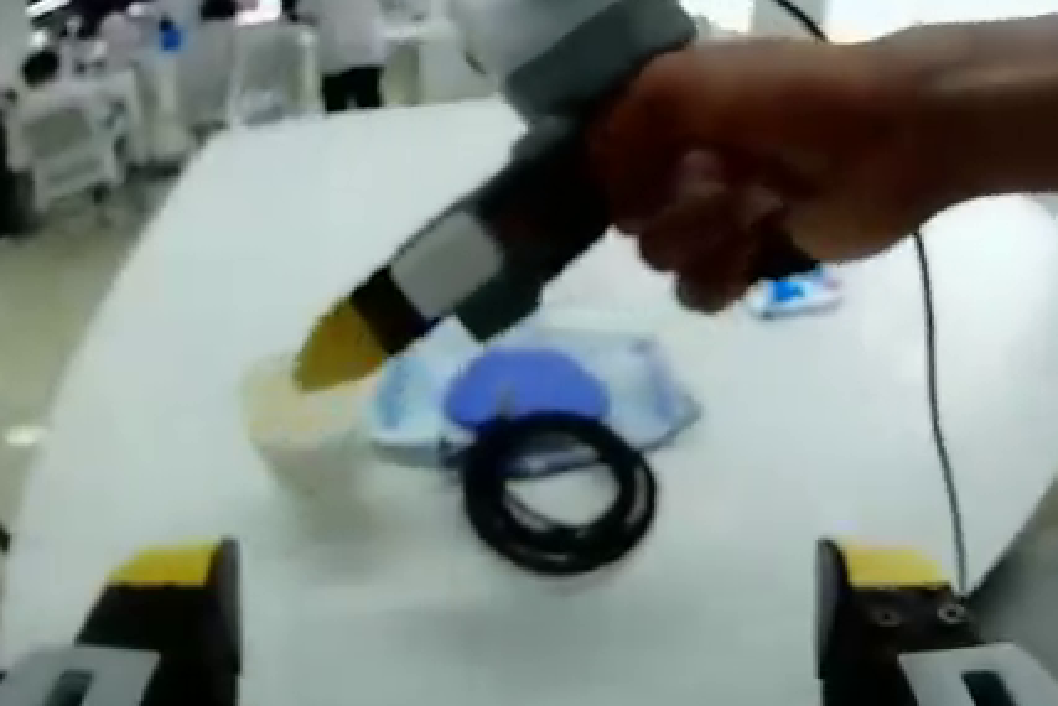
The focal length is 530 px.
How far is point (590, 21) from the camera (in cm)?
13.1
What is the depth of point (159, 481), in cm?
27.1
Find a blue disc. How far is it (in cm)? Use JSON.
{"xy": [509, 380], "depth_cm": 35.1}
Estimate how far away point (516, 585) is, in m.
0.244
